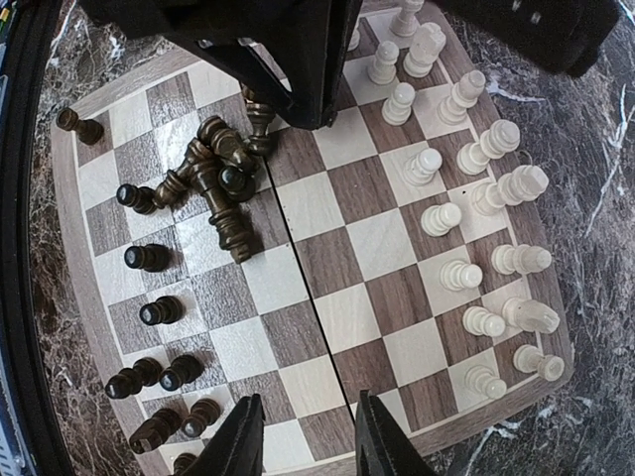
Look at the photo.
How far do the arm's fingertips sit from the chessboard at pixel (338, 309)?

3.2 inches.

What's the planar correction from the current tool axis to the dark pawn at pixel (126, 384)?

Left: 3.5 inches, down: 1.4 inches.

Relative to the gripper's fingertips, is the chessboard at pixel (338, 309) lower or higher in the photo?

Higher.

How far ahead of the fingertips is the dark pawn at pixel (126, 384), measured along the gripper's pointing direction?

1.3 inches.

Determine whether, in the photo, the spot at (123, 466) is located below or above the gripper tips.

Below.

